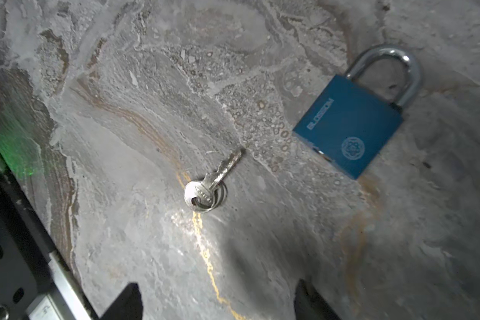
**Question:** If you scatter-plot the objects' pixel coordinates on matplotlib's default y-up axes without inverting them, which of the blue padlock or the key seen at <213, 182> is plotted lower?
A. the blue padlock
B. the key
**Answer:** A

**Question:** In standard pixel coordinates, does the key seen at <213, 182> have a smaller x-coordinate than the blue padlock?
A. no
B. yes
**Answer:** B

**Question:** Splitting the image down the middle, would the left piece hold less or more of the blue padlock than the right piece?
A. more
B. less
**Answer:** B

